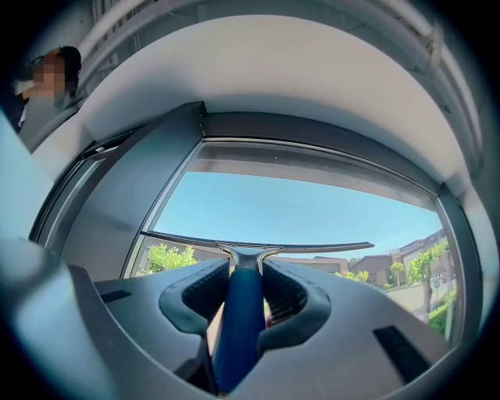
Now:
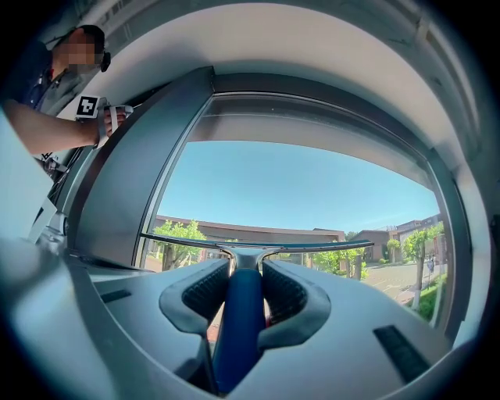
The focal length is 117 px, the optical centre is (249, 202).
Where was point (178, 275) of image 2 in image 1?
on the gripper
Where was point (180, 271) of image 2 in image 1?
on the gripper
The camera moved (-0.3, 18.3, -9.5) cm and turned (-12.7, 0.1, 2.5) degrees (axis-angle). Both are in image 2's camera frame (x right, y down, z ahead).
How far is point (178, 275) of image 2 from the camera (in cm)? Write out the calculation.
Same point in image 1: it moves with the camera, so can't triangulate
Depth by eye ~ 5.9 cm
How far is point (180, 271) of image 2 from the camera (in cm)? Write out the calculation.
Same point in image 1: it moves with the camera, so can't triangulate
Depth by eye ~ 6.3 cm
